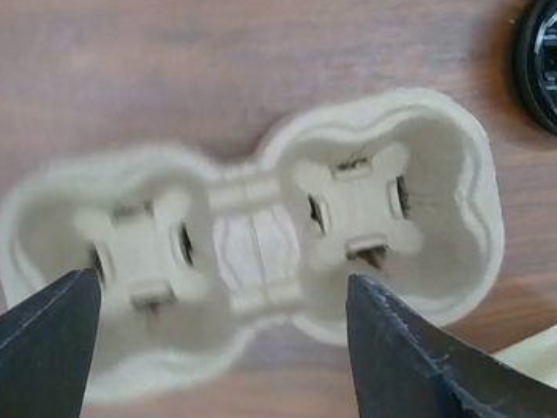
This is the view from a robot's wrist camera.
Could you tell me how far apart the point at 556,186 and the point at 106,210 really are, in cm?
24.3 cm
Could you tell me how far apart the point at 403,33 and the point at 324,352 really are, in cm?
17.9 cm
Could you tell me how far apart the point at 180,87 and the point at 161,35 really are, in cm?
2.9 cm
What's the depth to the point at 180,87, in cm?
32.0 cm
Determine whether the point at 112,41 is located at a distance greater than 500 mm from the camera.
nope
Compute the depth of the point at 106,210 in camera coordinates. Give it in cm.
28.9 cm
